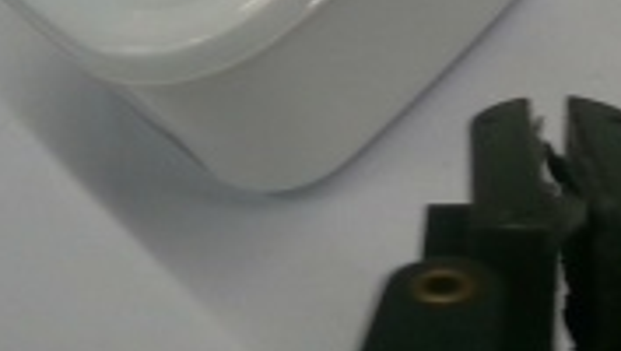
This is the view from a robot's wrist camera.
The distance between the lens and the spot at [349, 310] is 17.8 cm.
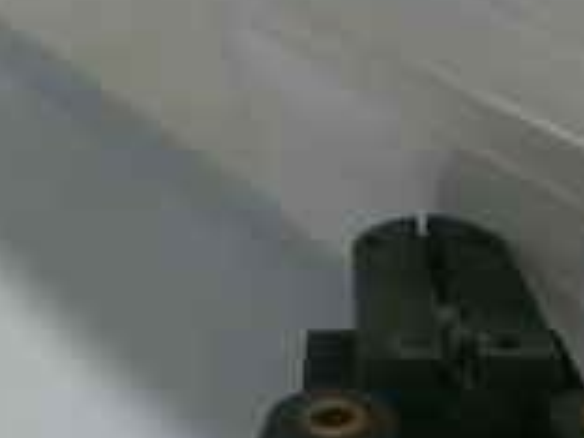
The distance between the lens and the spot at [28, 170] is 19.8 cm.
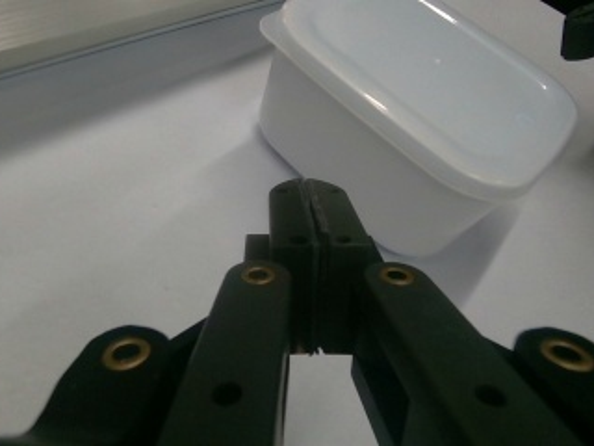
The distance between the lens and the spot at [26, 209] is 15.1 cm.
